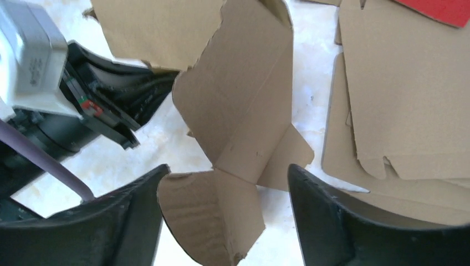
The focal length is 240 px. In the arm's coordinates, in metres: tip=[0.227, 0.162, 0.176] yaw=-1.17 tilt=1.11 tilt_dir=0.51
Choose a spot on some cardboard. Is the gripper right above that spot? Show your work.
Cardboard: at (222, 40)
Where the gripper would land: (256, 179)
Error right in the image ~ 0.009 m (measured in the arm's xy plane; from this camera angle, the point appears left of the landing spot)
Error up in the image ~ 0.054 m
Image right, in the arm's axes = (cos(yaw), sin(yaw)) = (cos(-1.17), sin(-1.17)) = (0.390, -0.921)
Image up, in the arm's axes = (-sin(yaw), cos(yaw)) = (0.921, 0.390)
Move = error right * image right + error up * image up = 0.009 * (0.390, -0.921) + 0.054 * (0.921, 0.390) = (0.053, 0.013) m
Target = tip + move = (0.227, 0.162) + (0.053, 0.013) = (0.280, 0.175) m
Distance to move = sqrt(0.053**2 + 0.013**2) = 0.055 m
Lined up (within 0.02 m)? 0.055 >= 0.02, so no
